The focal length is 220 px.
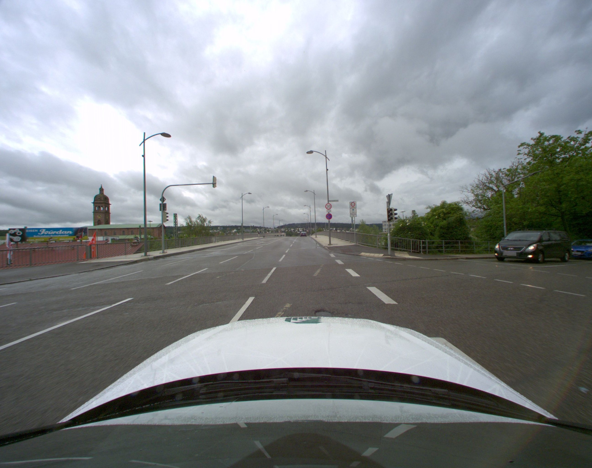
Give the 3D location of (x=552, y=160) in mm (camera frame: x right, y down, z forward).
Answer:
(24735, -7010, 21690)

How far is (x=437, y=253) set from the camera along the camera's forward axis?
1713cm

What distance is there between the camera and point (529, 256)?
12232 mm

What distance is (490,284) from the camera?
656cm

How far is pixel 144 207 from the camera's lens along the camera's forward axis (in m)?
15.4

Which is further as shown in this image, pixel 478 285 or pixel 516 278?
pixel 516 278

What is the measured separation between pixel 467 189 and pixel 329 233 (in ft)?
79.0

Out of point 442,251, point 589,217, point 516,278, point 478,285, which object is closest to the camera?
point 478,285

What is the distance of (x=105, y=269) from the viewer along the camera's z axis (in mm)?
11624

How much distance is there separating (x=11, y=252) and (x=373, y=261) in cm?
1939

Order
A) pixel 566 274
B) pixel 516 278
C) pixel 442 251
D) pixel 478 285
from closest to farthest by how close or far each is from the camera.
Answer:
pixel 478 285
pixel 516 278
pixel 566 274
pixel 442 251

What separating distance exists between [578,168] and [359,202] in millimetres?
18852

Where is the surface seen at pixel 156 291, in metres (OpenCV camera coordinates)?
(-3.99, 1.61, 6.16)

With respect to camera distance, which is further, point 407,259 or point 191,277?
point 407,259

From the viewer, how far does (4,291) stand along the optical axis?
7.56m

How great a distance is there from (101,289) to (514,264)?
17.2m

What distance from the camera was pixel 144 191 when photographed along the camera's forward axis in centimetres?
1545

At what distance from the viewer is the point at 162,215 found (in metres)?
17.7

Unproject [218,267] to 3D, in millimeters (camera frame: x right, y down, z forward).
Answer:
(-3723, 1583, 10084)

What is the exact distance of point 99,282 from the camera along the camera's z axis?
320 inches

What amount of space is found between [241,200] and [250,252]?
25.6 meters

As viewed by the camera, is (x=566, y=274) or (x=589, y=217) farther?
(x=589, y=217)

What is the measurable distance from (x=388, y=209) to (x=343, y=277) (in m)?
8.58
